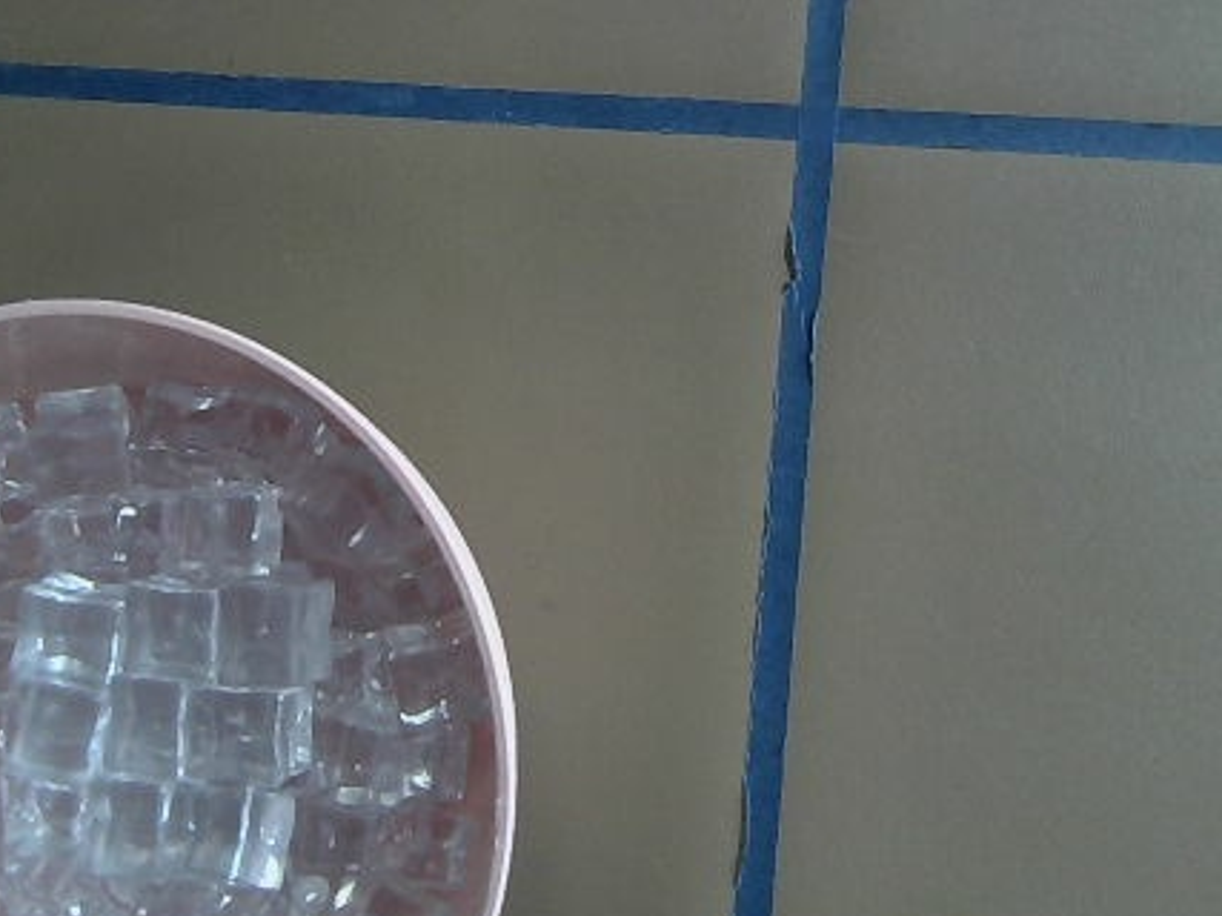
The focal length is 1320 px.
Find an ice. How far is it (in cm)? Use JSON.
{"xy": [167, 611], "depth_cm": 32.2}
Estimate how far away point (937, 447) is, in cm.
35.8
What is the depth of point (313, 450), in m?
0.331
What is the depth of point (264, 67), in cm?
39.3
